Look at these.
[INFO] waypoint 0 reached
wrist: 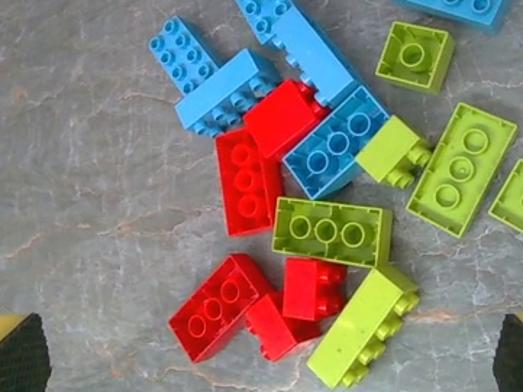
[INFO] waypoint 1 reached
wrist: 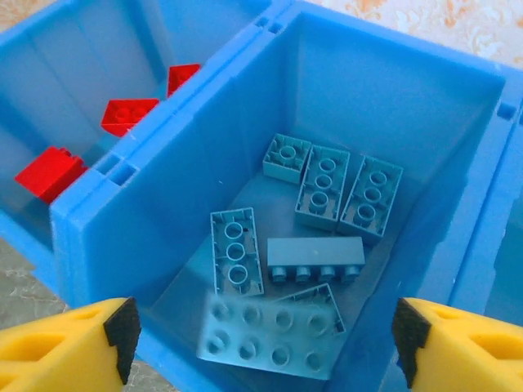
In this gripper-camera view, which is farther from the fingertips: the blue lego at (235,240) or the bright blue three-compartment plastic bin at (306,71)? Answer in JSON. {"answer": "bright blue three-compartment plastic bin"}
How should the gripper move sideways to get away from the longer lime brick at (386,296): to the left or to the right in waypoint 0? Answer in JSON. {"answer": "left"}
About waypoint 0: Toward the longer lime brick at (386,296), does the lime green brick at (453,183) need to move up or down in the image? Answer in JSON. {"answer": "down"}
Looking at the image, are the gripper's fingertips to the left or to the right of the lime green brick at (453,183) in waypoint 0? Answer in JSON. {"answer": "left"}
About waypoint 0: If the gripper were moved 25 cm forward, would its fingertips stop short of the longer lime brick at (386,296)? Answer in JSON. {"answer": false}
